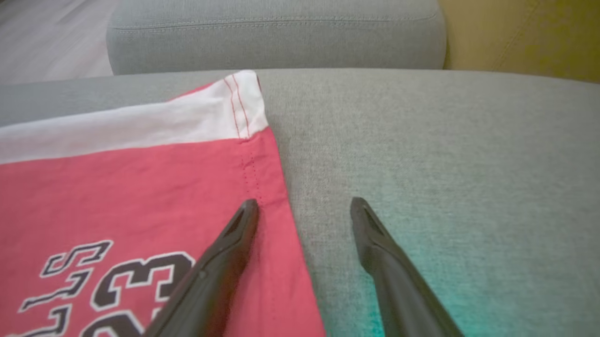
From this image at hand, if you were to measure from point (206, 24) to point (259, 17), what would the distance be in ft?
0.252

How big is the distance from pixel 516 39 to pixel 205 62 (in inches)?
16.96

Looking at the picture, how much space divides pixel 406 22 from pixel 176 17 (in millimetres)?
330

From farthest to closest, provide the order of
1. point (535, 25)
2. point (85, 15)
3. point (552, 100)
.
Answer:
point (85, 15) > point (535, 25) > point (552, 100)

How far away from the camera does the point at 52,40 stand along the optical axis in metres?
1.095

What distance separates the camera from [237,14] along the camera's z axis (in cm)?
31.9

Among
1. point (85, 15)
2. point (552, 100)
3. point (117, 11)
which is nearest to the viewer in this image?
point (552, 100)

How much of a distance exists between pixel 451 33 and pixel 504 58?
87 mm

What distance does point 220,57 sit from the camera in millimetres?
342

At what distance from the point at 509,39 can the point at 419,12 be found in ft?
0.405

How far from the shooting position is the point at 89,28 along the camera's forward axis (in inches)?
44.52

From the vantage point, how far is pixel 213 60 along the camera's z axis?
13.55 inches

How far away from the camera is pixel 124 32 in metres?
0.337

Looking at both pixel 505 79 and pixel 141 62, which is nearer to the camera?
pixel 505 79

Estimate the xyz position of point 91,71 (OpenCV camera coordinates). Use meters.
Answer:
(-0.848, -0.469, 0.899)

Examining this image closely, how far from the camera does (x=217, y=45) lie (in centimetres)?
33.3

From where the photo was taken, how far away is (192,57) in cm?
34.3

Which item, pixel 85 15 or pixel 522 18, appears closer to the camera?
pixel 522 18

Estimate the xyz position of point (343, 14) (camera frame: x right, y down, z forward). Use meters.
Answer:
(0.059, -0.239, 0.314)

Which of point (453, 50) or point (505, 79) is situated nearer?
point (505, 79)

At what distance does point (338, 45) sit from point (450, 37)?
0.591ft

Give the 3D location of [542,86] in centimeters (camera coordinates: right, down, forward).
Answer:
(18.6, -7.8, 16.8)

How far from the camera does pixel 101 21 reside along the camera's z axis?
1.161 m
